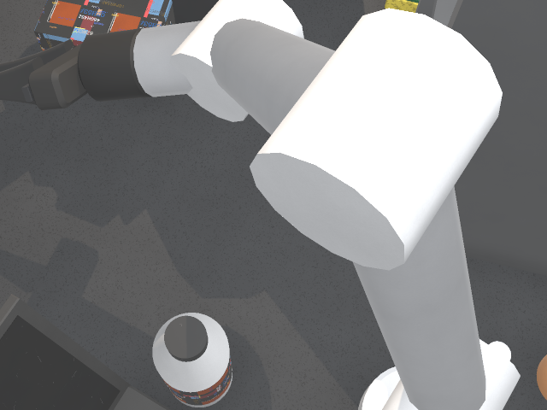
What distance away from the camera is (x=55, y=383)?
0.54 m

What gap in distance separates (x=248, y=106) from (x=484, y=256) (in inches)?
14.86

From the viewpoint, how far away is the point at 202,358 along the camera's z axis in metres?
0.53

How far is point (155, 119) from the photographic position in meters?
0.75

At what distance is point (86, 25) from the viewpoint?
69.9 centimetres

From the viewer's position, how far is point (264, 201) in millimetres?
717

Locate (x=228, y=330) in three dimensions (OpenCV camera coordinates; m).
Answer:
(-0.041, 0.113, 0.668)

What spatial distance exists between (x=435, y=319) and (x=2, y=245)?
1.559 ft

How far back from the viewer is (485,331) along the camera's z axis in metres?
0.67

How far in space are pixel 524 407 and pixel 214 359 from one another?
0.948 feet

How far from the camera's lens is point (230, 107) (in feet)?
1.70

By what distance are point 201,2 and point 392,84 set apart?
0.58m

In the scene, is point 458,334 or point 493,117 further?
point 458,334

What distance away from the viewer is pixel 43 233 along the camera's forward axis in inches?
27.51

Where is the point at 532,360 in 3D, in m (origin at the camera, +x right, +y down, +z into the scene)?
(0.229, 0.138, 0.665)

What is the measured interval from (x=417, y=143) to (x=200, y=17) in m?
0.58

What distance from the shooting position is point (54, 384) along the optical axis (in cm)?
54.0

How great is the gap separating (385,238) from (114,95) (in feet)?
1.14

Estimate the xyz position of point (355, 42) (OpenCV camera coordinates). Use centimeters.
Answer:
(3.0, -6.0, 27.5)
